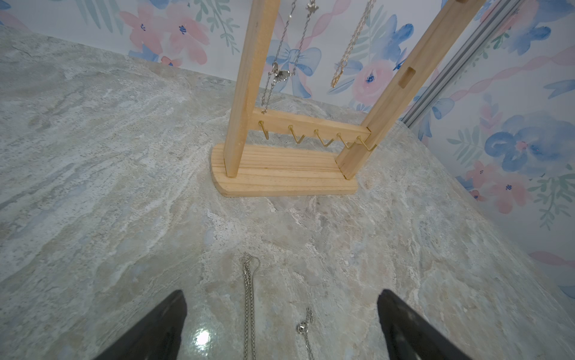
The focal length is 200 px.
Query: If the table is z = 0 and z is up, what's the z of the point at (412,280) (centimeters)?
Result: about 0.0 cm
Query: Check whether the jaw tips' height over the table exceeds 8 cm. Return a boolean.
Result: true
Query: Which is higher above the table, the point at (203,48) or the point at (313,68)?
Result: the point at (313,68)
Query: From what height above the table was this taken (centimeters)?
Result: about 21.5 cm
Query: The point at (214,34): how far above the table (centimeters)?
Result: about 6.6 cm
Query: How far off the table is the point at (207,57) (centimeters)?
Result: about 2.3 cm
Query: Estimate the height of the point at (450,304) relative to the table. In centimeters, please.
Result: about 0.0 cm
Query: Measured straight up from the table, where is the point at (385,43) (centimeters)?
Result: about 16.3 cm
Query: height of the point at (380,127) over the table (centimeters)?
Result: about 10.9 cm
